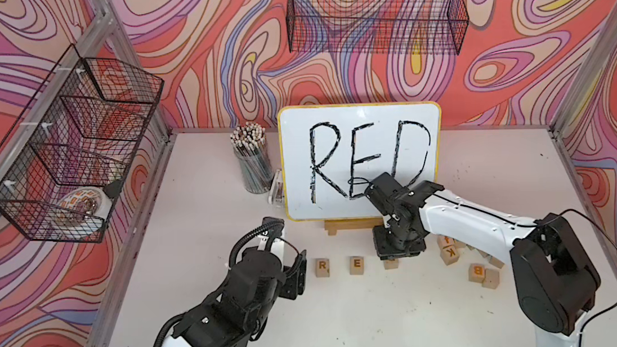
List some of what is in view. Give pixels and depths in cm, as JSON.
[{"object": "wooden block letter R", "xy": [322, 267], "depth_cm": 91.8}, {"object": "cup of pencils", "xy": [249, 142], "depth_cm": 94.7}]
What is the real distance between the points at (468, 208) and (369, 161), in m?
0.338
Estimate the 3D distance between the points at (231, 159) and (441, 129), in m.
0.493
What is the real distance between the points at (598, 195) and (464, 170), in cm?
34.9
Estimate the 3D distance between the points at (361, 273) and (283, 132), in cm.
36.1
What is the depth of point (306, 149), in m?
0.900
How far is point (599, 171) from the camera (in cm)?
107.6
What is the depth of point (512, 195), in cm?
107.6
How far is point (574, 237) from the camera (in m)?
0.533
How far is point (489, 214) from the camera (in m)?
0.586
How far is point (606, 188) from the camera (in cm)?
105.0
